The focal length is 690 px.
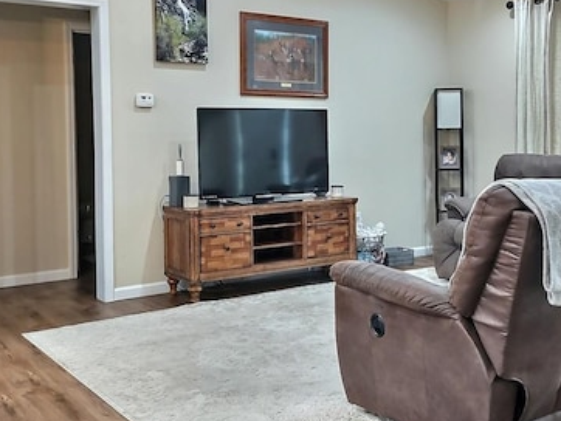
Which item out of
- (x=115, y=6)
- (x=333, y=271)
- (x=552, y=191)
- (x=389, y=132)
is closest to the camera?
(x=552, y=191)

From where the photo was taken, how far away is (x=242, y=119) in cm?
535

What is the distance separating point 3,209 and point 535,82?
4.51 metres

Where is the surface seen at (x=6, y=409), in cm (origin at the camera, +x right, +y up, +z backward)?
(-117, -85, -311)

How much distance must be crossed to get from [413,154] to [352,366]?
405 cm

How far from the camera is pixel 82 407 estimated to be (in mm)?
3109

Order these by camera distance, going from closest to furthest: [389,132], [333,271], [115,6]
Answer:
[333,271] → [115,6] → [389,132]

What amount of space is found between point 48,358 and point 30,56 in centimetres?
286

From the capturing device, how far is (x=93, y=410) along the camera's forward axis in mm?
3069

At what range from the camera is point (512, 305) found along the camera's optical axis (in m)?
2.19

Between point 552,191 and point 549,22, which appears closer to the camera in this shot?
point 552,191

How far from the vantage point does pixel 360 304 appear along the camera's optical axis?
2.76 metres

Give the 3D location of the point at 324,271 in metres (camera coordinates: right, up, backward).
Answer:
(0.38, -0.52, -6.00)

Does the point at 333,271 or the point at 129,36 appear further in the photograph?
the point at 129,36

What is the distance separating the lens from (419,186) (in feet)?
22.0

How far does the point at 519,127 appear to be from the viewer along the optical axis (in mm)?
5918

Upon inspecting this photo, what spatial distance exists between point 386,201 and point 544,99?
1.68 metres

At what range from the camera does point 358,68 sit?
244 inches

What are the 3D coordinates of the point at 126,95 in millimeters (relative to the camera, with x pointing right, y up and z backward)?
(-1119, 844, -5075)

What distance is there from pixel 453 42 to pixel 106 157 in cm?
363

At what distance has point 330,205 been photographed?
5565mm

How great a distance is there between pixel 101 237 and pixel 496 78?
378 cm

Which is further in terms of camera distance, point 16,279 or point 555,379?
point 16,279
